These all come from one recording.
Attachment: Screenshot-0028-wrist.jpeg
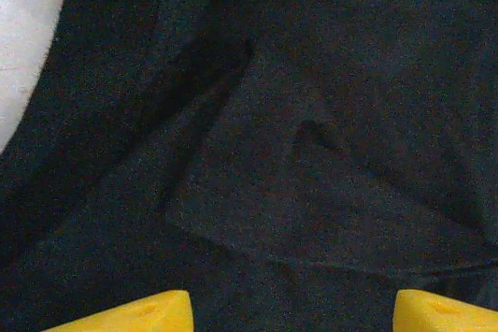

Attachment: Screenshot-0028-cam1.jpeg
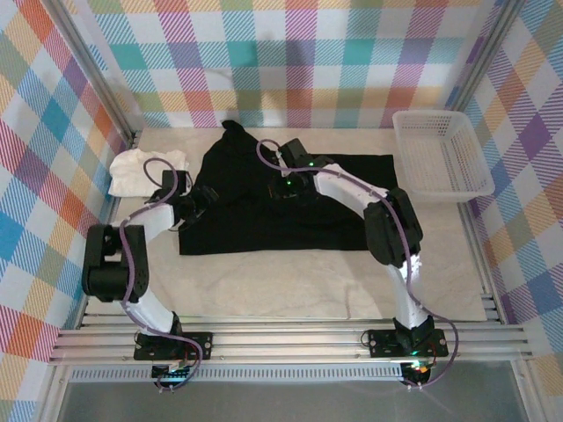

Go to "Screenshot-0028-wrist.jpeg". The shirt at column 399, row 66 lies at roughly 17.5 centimeters from the camera.
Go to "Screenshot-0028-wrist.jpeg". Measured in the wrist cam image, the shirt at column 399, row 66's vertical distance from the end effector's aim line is 4.1 centimeters up.
